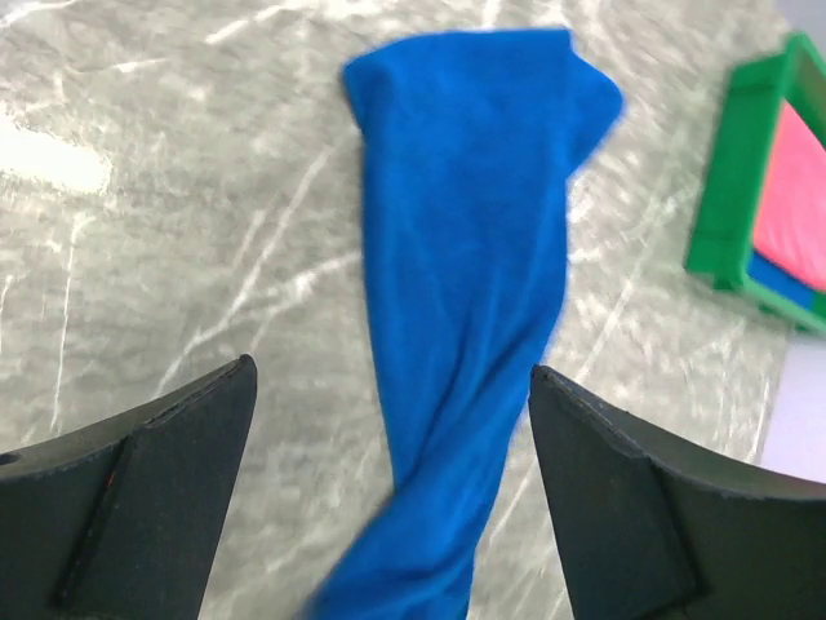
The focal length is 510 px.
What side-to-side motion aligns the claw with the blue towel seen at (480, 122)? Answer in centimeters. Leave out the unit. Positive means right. +5.0
